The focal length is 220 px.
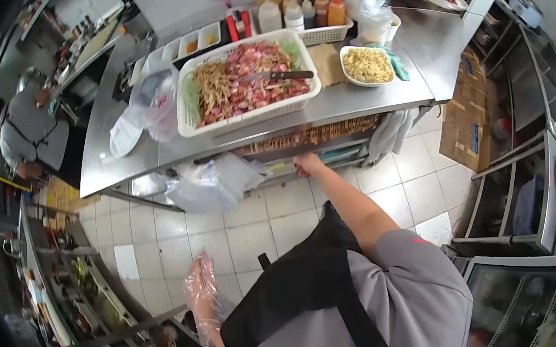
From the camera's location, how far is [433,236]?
106.5 centimetres

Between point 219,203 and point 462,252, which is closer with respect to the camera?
point 219,203

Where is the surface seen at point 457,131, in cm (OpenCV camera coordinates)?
(126.3, -30.2, 113.3)

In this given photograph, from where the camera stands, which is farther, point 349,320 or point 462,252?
point 462,252

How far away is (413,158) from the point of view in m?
1.218

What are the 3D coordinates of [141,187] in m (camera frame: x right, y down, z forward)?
(-0.679, 0.073, 0.921)

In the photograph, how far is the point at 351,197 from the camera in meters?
0.449

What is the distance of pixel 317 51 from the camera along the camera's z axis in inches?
23.04

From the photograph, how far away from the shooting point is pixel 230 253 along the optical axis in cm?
128.0

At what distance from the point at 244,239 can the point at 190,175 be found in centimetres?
72.7

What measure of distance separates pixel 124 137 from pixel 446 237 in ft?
5.633

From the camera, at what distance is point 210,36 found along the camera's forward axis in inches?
23.96

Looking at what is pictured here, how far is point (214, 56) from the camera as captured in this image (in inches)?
21.74

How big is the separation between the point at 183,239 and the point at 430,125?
187.6cm

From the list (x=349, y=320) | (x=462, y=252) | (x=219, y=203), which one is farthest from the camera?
(x=462, y=252)

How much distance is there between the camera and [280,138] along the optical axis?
62.9 cm

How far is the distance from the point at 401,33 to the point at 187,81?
743mm

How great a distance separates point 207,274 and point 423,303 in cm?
34.9

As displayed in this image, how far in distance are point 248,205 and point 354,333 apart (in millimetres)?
1203

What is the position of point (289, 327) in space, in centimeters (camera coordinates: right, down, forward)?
(0.9, 19.1, 21.9)

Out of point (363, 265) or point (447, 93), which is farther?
point (447, 93)

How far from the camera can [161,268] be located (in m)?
1.329

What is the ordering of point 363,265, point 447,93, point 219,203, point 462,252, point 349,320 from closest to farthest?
point 349,320 < point 363,265 < point 447,93 < point 219,203 < point 462,252
